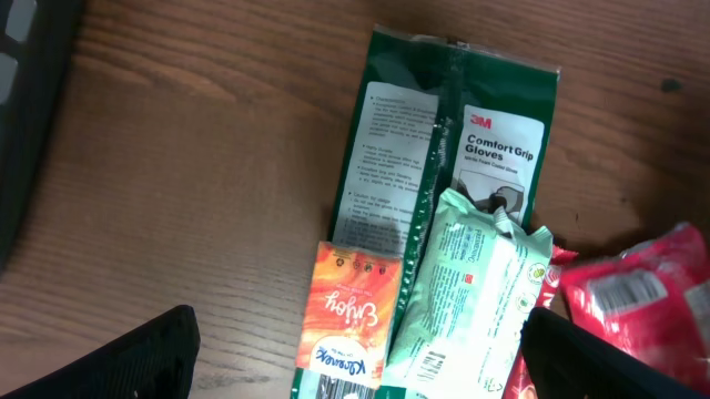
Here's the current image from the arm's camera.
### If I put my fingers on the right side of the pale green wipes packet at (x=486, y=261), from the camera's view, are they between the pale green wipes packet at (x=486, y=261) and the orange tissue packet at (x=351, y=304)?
no

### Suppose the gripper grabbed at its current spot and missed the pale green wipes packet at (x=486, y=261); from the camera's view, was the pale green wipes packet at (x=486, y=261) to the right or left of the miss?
right

